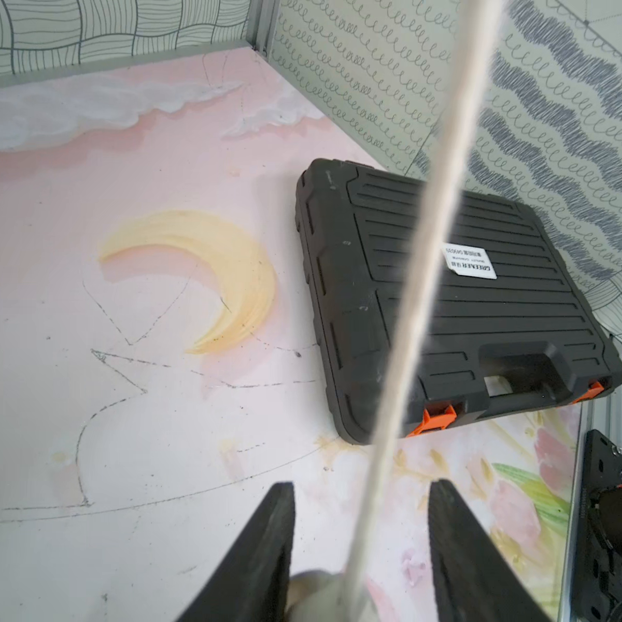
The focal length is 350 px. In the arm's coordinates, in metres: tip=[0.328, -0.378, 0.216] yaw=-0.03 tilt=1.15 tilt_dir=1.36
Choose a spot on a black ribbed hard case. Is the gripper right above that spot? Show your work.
Black ribbed hard case: at (452, 301)
Spot straight below the gripper: (256, 550)
Gap right in the picture: about 0.147 m
Gap up in the picture: about 0.195 m
Picture right, in the arm's axes = (cos(yaw), sin(yaw)) = (cos(-0.03), sin(-0.03)) = (1.000, -0.030)
Picture up, in the arm's axes = (-sin(yaw), cos(yaw)) = (0.030, 1.000)
Move = gap right * picture right + gap up * picture up = 0.147 * (1.000, -0.030) + 0.195 * (0.030, 1.000) = (0.153, 0.191) m
Target = tip + move = (0.328, -0.378) + (0.153, 0.191) = (0.481, -0.187) m
Distance to move = sqrt(0.153^2 + 0.191^2) = 0.245 m
Lined up (within 0.02 m)? 0.245 >= 0.02, so no
